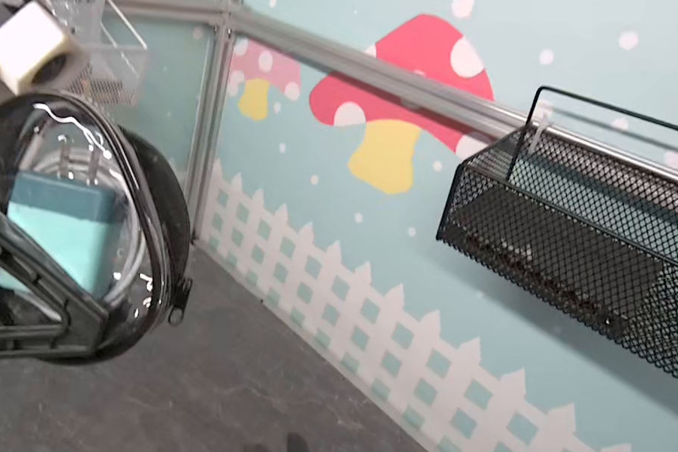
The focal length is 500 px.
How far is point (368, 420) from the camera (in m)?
0.710
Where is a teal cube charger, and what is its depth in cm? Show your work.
Location: (61, 210)
Edges: (20, 227), (115, 240)
Apparent size = sqrt((115 - 20)^2 + (240 - 227)^2) = 96 px
Physical size: about 3.7 cm
Distance = focal length * physical size / apparent size = 500 * 3.7 / 96 = 19.3 cm
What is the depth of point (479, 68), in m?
0.620
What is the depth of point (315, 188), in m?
0.827
